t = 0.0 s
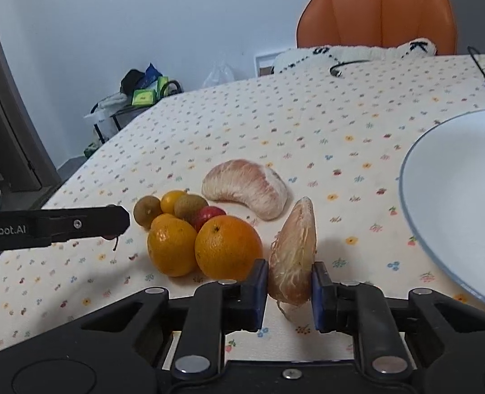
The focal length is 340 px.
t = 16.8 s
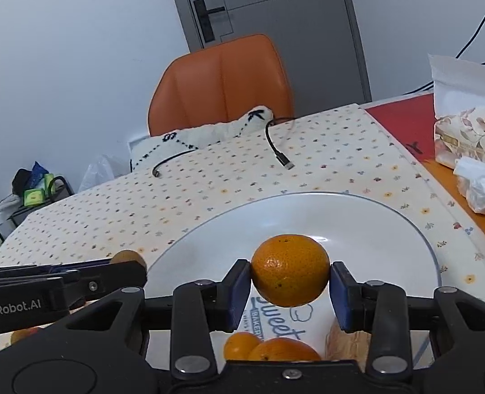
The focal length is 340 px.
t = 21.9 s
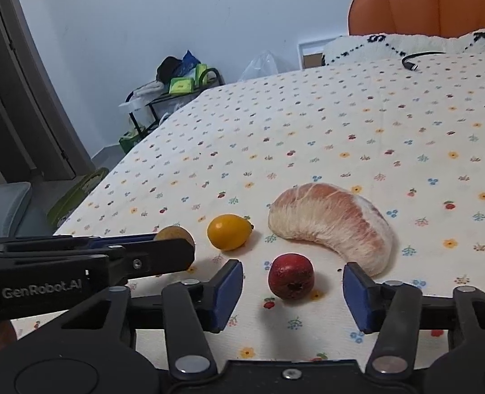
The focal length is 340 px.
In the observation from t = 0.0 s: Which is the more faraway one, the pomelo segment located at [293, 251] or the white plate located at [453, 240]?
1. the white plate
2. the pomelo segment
1.
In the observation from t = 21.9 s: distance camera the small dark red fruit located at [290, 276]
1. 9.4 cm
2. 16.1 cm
2.
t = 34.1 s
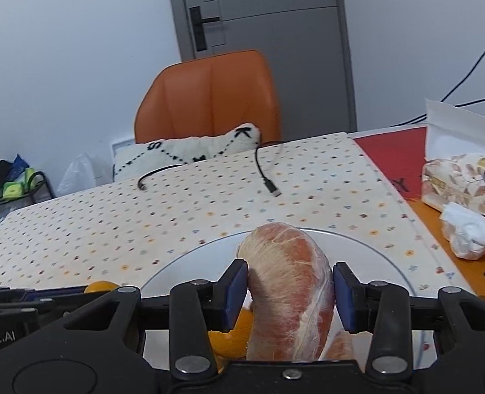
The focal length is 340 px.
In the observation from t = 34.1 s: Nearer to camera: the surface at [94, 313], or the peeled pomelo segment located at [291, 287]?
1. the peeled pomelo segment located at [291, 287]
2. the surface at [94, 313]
2.
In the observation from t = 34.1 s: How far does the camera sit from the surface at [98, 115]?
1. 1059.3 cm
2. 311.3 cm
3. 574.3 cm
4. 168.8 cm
4.
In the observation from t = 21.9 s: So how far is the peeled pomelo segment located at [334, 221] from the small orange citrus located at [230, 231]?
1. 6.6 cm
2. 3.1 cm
1.
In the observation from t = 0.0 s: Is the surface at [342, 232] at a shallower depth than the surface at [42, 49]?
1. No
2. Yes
2.
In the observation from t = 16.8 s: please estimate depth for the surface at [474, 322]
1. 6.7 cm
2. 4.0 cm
1.
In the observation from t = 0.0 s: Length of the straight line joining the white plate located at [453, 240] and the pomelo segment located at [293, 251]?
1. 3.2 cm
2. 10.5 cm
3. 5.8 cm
2.
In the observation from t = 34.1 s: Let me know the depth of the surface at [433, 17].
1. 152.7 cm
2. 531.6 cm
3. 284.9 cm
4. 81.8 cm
4.
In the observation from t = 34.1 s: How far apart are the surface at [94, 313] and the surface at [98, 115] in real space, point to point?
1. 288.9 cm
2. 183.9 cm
2.
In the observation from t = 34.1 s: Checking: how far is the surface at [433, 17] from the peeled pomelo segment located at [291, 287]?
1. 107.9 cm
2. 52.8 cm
1.
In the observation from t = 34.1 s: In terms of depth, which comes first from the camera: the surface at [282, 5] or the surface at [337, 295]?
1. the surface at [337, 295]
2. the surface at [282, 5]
1.
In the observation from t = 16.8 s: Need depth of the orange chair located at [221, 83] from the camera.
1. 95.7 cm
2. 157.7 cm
1.
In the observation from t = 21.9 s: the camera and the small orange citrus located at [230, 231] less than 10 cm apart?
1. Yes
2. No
2.
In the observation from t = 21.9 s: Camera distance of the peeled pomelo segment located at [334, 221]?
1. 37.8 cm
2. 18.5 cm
2.
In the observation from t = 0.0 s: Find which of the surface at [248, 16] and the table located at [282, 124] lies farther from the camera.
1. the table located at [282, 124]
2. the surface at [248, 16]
2.
